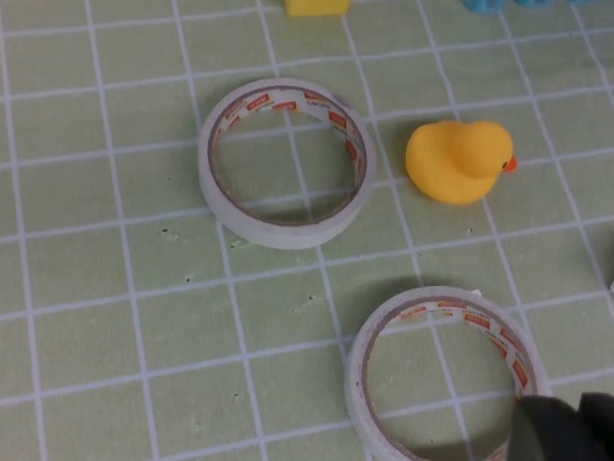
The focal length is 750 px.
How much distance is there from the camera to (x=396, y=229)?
42.1 cm

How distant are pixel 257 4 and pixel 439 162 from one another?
15.8 centimetres

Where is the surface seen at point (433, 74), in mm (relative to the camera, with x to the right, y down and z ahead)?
(78, -96, 471)

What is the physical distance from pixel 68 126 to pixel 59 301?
0.104 m

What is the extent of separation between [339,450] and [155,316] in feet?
0.375

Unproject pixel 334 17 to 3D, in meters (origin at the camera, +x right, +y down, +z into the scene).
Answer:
(0.017, -0.133, 0.479)

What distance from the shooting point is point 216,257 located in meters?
0.398

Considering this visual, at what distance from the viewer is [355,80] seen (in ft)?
1.510

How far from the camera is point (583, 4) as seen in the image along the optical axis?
512 millimetres

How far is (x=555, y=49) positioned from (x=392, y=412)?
264 mm

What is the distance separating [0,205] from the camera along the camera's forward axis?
0.393 meters

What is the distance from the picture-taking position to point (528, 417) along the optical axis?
0.348ft

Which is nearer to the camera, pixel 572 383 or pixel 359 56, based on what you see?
pixel 572 383

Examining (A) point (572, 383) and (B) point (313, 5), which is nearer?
(A) point (572, 383)

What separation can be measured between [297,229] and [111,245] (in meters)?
0.098

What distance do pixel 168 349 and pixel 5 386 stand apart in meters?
0.078

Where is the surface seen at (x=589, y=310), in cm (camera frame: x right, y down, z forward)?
(15.5, 4.4, 41.8)

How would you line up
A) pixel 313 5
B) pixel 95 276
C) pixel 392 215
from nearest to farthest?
pixel 95 276 → pixel 392 215 → pixel 313 5

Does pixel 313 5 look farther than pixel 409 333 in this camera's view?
Yes

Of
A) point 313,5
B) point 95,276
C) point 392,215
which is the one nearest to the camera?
point 95,276

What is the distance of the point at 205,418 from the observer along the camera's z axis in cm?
36.3

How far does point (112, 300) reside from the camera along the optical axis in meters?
0.380

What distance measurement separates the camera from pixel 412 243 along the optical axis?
0.418 m
